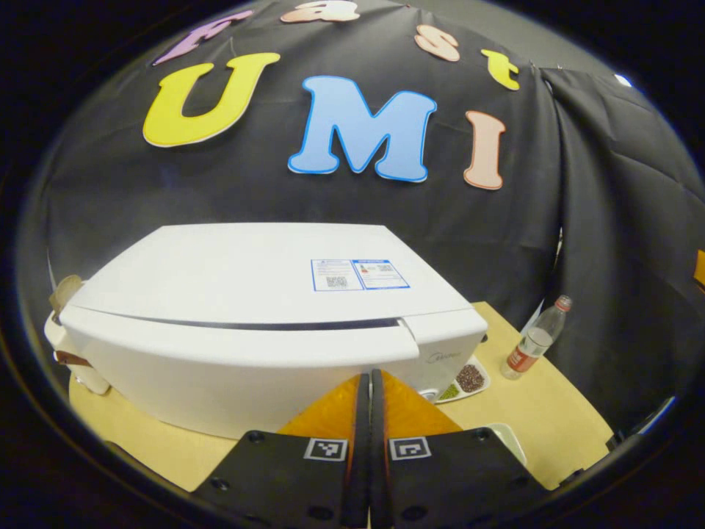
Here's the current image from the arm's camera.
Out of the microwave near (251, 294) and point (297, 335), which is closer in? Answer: Looks like point (297, 335).
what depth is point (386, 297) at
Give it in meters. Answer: About 0.191 m.
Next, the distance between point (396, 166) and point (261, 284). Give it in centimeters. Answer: About 46.9 cm.
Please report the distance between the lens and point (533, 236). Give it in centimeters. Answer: Somewhere near 66.3 cm.
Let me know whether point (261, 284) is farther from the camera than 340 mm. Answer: Nope
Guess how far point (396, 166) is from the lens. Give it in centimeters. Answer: That's 51.3 cm.
